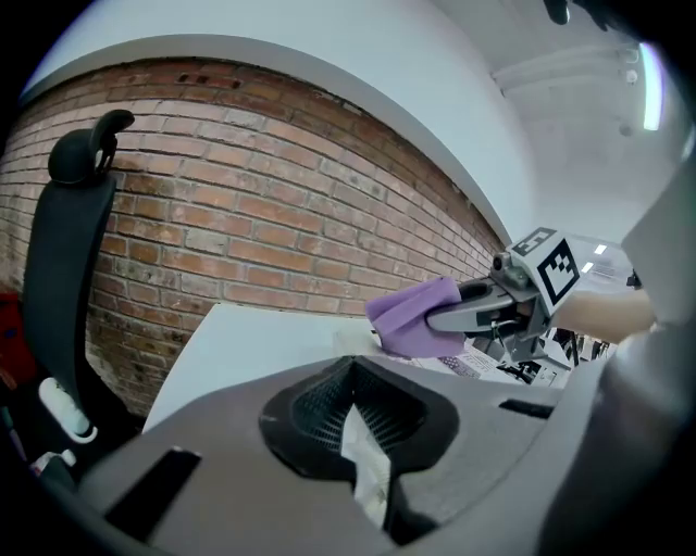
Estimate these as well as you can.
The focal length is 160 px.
[INFO] range point (452, 251) to point (463, 158) (cm): 45.8
[INFO] camera depth of point (452, 251) (cm): 78.2
[INFO] estimated depth of point (232, 229) (cm): 36.6
[INFO] point (463, 158) depth (cm): 48.6
[INFO] sensor-to-point (333, 215) distance (cm): 47.6
[INFO] measured depth of point (319, 290) (cm): 51.1
